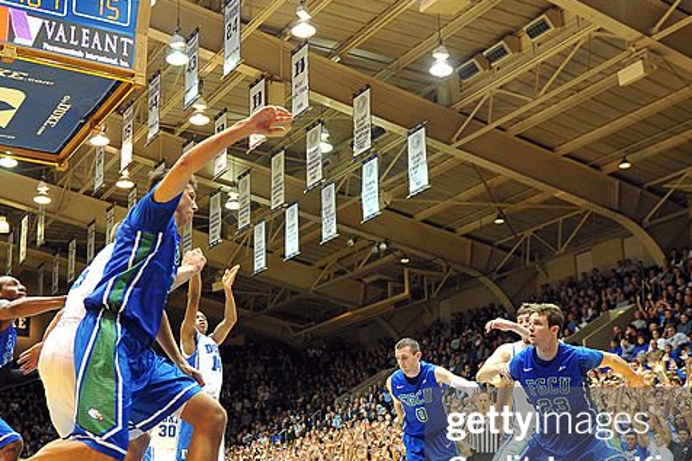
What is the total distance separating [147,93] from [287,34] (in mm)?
2696

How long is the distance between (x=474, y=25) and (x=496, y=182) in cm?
653

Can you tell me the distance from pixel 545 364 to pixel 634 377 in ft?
1.90

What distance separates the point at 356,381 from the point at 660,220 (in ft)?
32.3

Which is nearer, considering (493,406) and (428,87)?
(493,406)

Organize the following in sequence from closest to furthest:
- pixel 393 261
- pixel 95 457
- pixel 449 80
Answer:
1. pixel 95 457
2. pixel 449 80
3. pixel 393 261

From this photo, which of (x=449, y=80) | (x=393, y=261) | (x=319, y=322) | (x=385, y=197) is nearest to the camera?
(x=449, y=80)

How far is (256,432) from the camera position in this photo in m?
26.9

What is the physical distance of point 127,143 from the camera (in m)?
15.9

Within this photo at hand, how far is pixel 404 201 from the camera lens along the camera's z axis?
23542 millimetres

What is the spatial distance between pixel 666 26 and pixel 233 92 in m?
7.55

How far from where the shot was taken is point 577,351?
19.5ft

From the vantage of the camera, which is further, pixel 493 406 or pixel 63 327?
pixel 493 406

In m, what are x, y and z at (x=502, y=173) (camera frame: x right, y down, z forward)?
(3.06, -1.11, 20.35)

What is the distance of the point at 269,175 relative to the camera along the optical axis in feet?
72.3

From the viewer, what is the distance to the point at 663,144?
19758 mm

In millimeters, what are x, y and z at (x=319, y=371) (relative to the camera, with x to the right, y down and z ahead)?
(-857, 4441, 31744)

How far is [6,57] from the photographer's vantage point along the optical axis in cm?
686

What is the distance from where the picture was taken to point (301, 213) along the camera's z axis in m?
24.5

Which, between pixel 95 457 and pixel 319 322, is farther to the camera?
pixel 319 322

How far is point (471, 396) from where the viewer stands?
27.5 feet

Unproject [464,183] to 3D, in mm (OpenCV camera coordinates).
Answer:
(2593, -1012, 22686)

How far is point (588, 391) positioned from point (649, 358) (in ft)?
29.8
